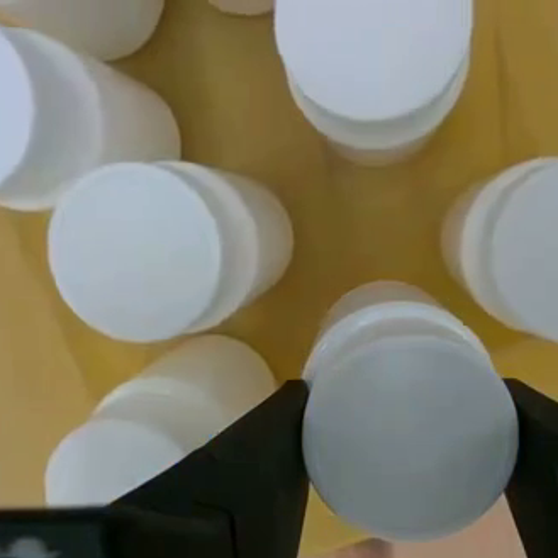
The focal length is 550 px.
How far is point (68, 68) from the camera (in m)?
0.113
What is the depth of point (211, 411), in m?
0.129
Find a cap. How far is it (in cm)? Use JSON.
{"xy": [409, 431], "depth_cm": 8.9}
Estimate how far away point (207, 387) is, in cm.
13.6
